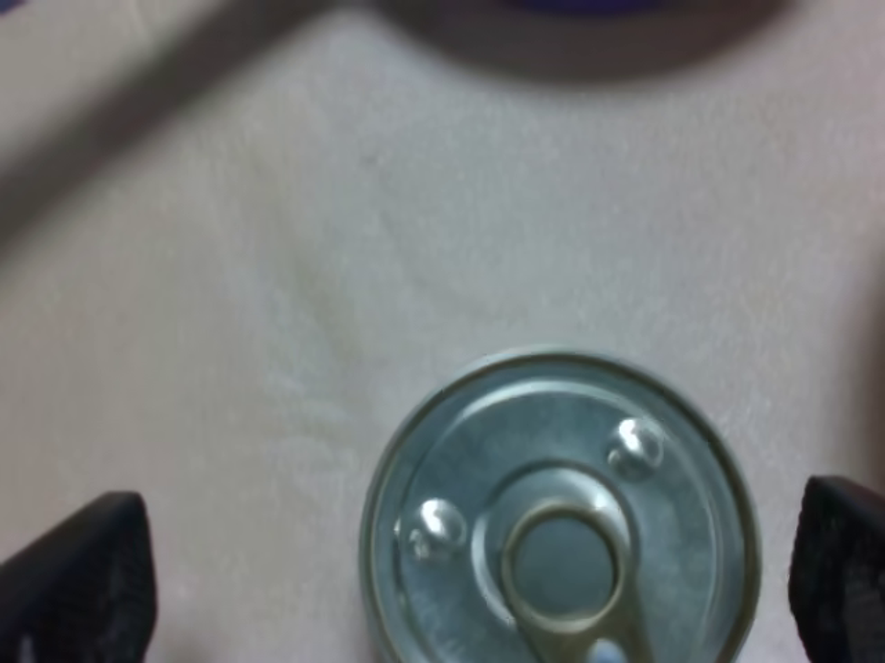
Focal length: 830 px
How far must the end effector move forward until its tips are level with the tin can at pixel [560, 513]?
0.017 metres
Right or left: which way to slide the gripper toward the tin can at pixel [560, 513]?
right
